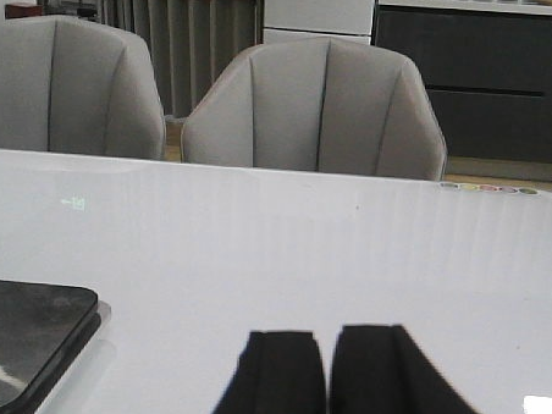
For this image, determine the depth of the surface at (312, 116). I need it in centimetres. Roughly 117.7 centimetres.
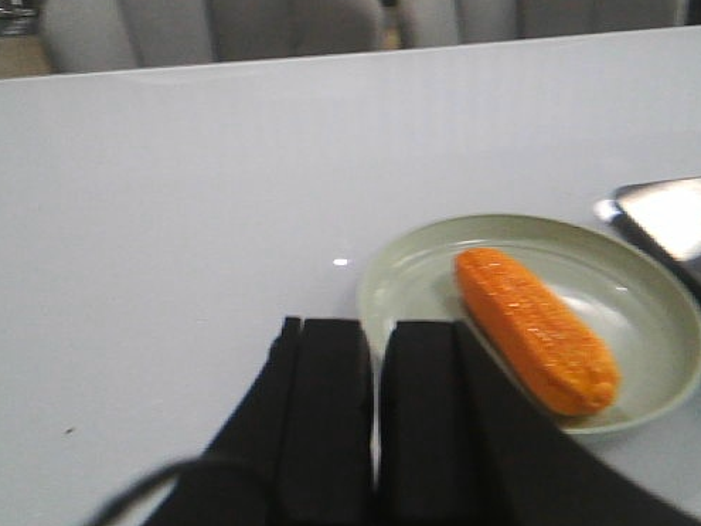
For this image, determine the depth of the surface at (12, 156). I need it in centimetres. Roughly 65.2 centimetres.
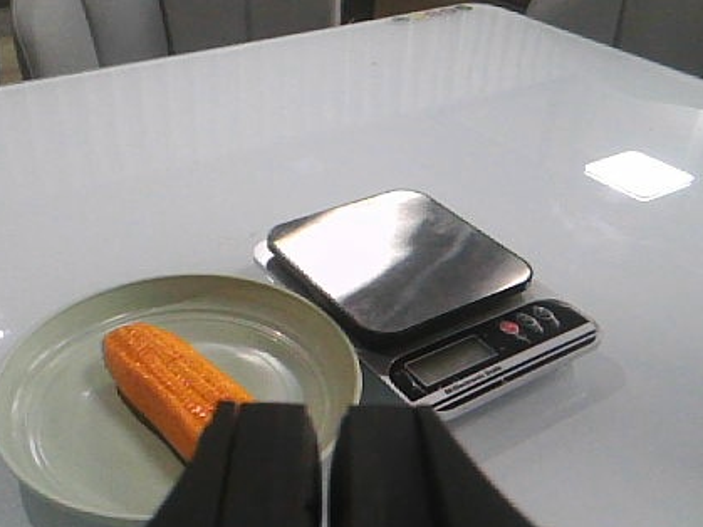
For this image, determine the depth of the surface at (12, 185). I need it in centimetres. Roughly 68.6 centimetres.
